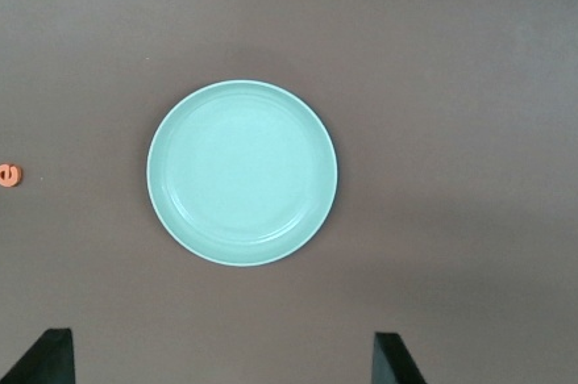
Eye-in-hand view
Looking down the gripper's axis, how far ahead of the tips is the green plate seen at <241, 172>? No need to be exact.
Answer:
39 centimetres
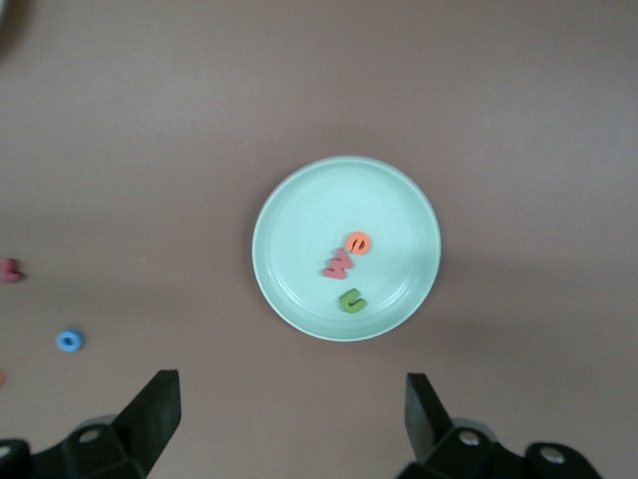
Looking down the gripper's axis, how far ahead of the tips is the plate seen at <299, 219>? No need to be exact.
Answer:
26 centimetres
